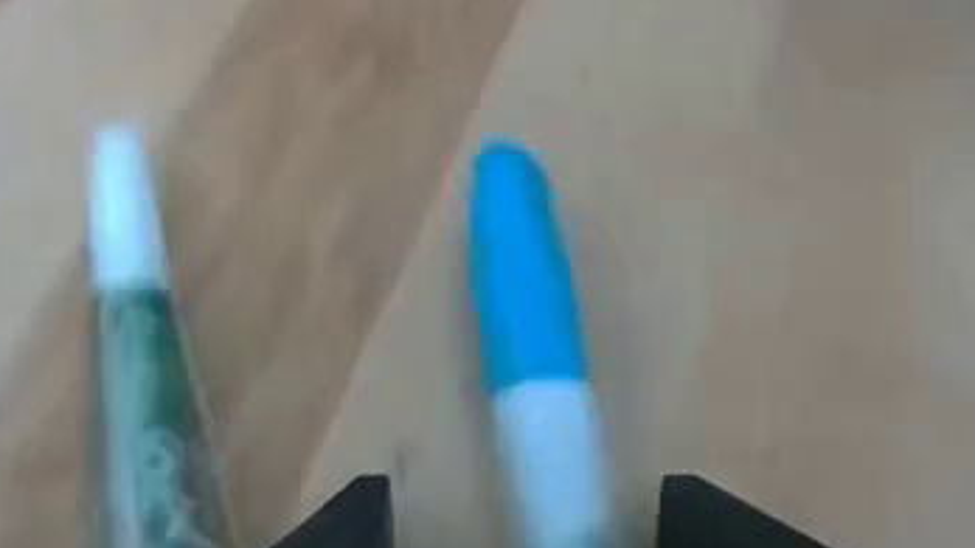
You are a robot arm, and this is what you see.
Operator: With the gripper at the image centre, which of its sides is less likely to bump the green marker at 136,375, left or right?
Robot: right
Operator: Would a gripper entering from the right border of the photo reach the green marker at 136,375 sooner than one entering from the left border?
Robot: no
